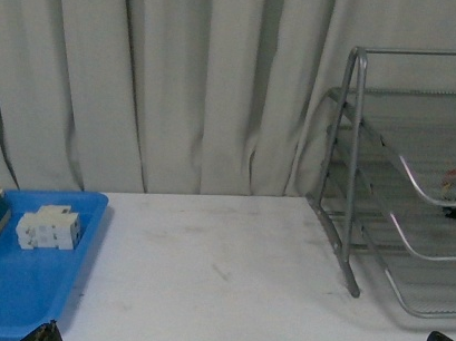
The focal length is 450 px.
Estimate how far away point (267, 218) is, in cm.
69.8
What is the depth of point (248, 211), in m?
0.719
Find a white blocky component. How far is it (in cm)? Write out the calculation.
Location: (52, 226)
Edge pixels: (17, 227), (79, 227)
Apparent size = 79 - 17 = 62 px
Real size ≈ 8.2 cm
Depth = focal length × real size / apparent size = 450 × 8.2 / 62 = 59.5 cm
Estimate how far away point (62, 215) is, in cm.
60.8
